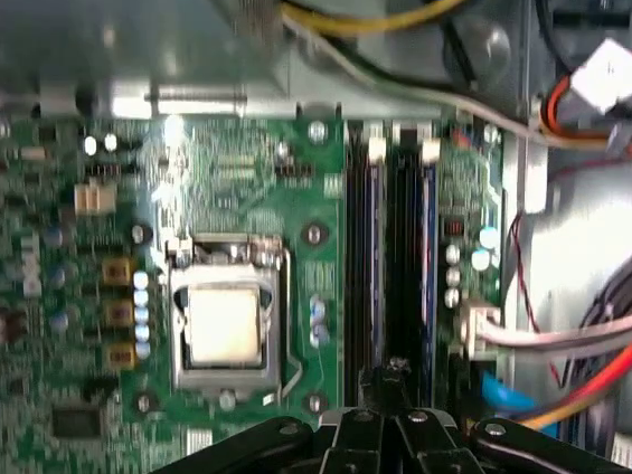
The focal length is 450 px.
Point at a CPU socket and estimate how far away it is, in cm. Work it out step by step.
Location: (228, 301)
Endpoints: (229, 235), (229, 389)
Apparent size = 389 − 235 = 154 px
Real size ≈ 6.7 cm
Depth = focal length × real size ÷ apparent size = 450 × 6.7 ÷ 154 = 19.6 cm
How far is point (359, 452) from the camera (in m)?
0.09
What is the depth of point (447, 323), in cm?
18.7
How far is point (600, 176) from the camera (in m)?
0.21
